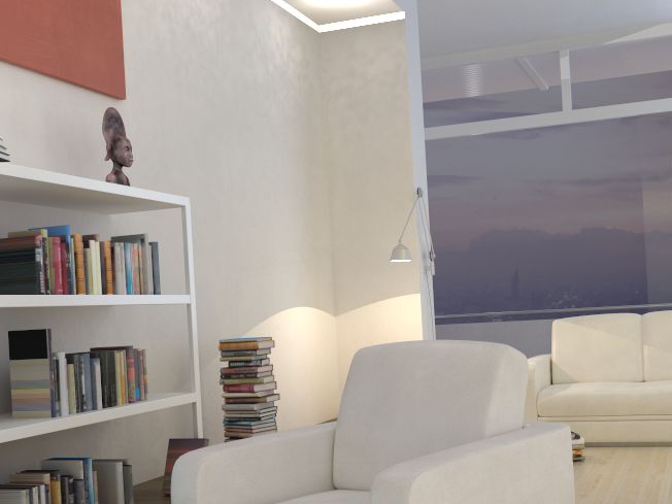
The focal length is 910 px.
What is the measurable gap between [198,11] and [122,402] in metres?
2.66

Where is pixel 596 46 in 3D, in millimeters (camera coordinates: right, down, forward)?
(2585, -2035, 9062)

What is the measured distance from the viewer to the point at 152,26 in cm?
512

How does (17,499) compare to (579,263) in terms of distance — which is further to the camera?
(579,263)

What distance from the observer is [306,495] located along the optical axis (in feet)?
9.76

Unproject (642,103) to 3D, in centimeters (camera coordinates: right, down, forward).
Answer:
(298, -144, 881)

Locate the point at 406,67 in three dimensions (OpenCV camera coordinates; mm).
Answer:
(541, -1399, 7026)

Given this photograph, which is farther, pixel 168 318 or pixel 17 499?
pixel 168 318

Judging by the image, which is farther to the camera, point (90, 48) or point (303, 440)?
point (90, 48)

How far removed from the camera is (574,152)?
582 inches

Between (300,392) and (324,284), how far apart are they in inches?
36.8

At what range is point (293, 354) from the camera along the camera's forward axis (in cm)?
641

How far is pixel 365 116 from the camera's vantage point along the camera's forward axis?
714 cm

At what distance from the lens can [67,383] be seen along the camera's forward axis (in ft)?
11.9

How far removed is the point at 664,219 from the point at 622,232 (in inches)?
254

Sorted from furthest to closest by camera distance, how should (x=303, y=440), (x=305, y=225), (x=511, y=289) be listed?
(x=511, y=289), (x=305, y=225), (x=303, y=440)

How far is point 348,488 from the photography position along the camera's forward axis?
300 centimetres

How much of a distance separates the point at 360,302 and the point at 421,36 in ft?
10.2

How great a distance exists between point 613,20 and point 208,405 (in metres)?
5.60

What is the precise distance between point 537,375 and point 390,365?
3290 mm

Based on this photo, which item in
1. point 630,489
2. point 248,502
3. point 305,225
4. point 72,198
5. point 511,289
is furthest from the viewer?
point 511,289

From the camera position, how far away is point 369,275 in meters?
7.07

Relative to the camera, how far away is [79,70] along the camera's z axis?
4.44 meters
